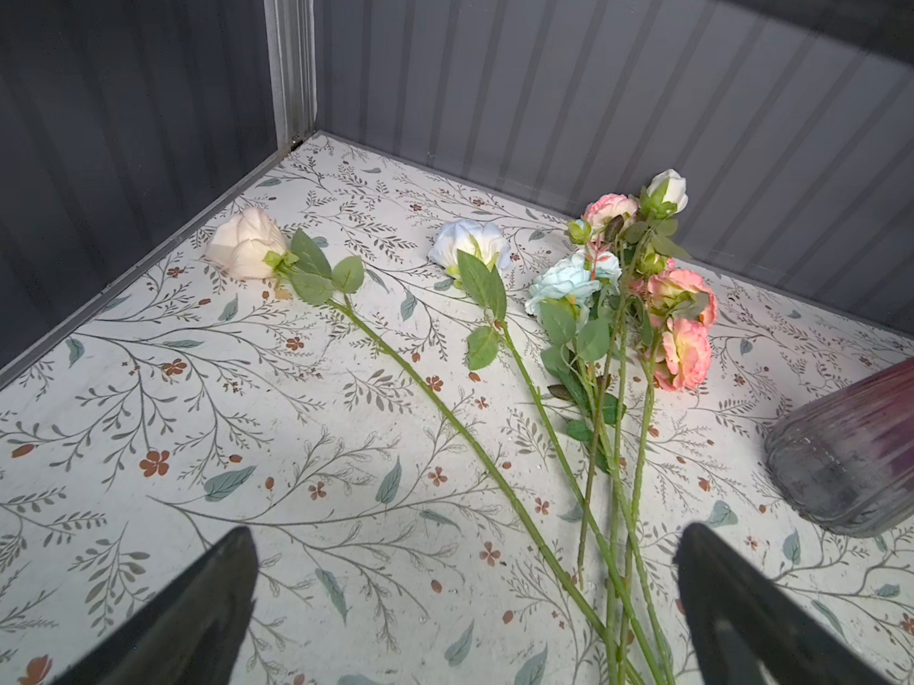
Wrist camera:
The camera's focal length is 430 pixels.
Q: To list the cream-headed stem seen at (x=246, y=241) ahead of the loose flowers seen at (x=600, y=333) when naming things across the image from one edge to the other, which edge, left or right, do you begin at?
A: left
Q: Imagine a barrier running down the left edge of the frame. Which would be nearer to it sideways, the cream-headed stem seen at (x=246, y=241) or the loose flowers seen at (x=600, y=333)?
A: the cream-headed stem
